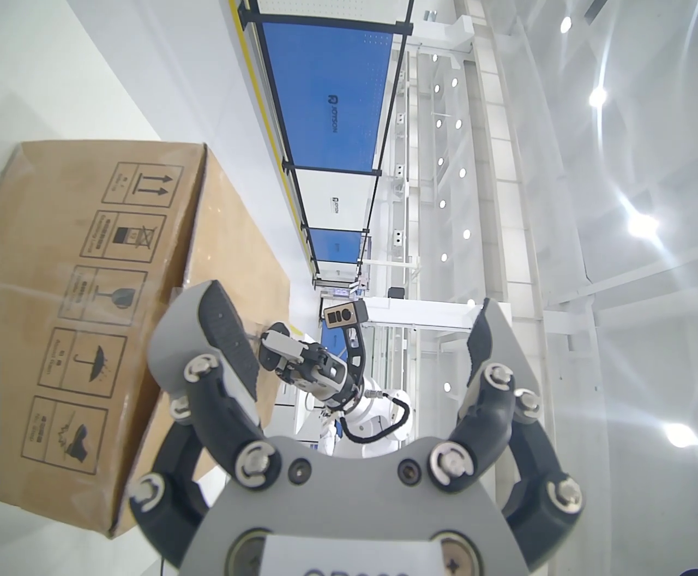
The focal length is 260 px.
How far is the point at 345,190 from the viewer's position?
341.3 cm

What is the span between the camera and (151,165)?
0.554ft

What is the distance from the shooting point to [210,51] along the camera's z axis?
1.39 meters

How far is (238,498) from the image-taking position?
0.168 feet

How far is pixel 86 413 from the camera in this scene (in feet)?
0.41

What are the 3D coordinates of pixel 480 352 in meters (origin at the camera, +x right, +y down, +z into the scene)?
(0.046, 0.024, 0.095)

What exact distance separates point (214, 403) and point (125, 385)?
4.18 inches

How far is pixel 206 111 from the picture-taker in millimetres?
1458

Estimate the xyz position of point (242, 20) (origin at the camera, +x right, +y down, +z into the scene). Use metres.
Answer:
(-0.793, -1.863, 1.675)

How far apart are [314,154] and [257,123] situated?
79.5 centimetres

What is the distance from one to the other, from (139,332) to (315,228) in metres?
4.32

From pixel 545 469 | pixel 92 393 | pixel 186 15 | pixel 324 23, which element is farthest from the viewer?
pixel 324 23

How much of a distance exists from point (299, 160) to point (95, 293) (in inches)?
126.26

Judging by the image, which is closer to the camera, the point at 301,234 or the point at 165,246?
the point at 165,246

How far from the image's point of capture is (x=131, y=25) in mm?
867

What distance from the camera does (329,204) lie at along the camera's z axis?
3718 mm

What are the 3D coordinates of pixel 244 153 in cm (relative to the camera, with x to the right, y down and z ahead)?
(-88.2, -107.0, 201.9)

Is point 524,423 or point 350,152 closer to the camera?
point 524,423

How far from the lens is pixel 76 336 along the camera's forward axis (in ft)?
0.44

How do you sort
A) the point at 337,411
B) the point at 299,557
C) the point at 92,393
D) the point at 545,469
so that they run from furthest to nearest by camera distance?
the point at 337,411, the point at 92,393, the point at 545,469, the point at 299,557

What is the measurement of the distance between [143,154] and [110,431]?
17.3 centimetres

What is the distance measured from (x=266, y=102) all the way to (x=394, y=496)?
292.1 cm

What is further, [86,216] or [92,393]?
[86,216]
